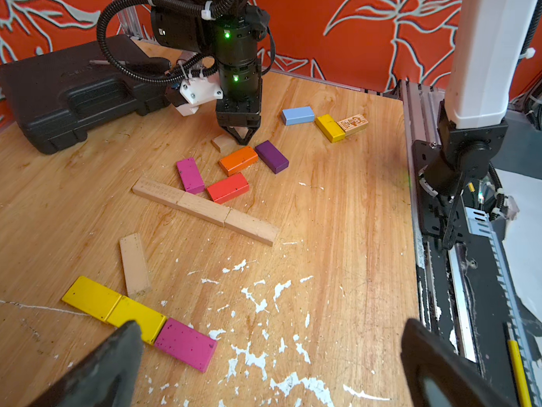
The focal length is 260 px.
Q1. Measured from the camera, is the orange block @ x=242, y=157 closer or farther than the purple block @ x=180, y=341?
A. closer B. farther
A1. B

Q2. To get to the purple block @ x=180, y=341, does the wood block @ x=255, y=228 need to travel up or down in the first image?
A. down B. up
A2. A

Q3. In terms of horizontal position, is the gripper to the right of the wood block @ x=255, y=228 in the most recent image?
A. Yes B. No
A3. A

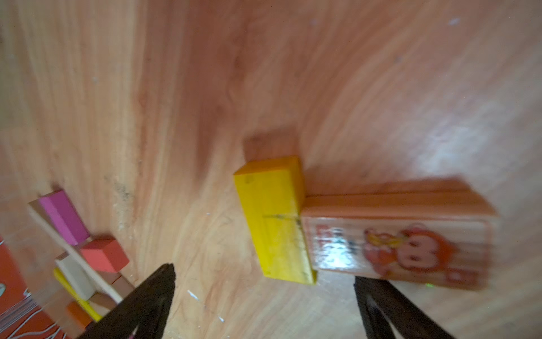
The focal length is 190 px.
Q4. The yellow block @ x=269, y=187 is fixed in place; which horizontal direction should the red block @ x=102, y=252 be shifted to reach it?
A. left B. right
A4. B

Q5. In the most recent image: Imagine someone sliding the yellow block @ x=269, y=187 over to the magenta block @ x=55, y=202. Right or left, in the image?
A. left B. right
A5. A

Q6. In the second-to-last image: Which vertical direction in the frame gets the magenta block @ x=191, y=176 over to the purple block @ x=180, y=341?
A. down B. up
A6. A

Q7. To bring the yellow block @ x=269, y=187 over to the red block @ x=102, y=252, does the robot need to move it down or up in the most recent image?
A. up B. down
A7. B

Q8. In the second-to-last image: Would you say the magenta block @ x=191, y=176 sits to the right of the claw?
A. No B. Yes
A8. A

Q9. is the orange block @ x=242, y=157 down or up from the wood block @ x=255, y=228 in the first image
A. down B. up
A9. B

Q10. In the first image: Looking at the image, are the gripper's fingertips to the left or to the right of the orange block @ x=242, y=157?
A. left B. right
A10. B

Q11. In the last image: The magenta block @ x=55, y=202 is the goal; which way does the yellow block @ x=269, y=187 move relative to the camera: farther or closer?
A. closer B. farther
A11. B

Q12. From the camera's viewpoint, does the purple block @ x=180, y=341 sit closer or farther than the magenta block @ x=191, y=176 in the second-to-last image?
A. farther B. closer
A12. B

